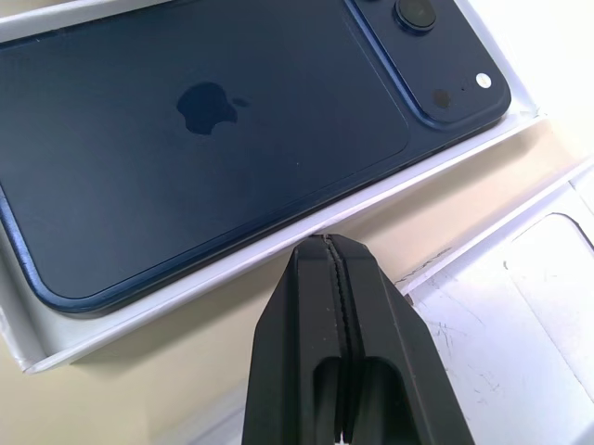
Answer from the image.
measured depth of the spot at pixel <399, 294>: 7.2cm
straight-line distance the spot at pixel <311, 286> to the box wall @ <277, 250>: 3.2cm
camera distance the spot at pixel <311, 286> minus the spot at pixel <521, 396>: -4.1cm
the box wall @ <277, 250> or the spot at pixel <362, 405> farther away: the box wall @ <277, 250>
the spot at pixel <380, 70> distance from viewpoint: 11.8cm
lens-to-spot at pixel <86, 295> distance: 8.5cm
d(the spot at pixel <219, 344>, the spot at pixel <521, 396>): 9.3cm
